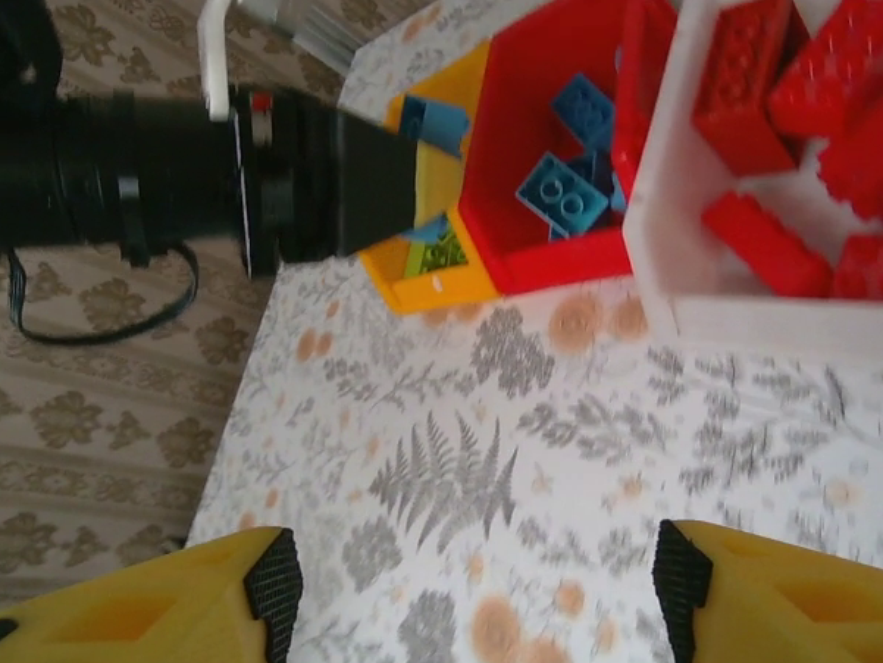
In the wrist cam, what up/down offset separates the end effector's pointing axis from the red legos at (745, 75)? Use meters. Format: JSON Count up as positive.
Answer:
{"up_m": 0.068}
Approach-axis distance from fingertips to the white bin at (760, 325), please. Use meters. Format: JSON
Answer:
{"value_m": 0.153}
How far would my fingertips travel in a straight line to get to the yellow-orange bin at (422, 288)? Use meters. Format: JSON
Answer:
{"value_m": 0.350}
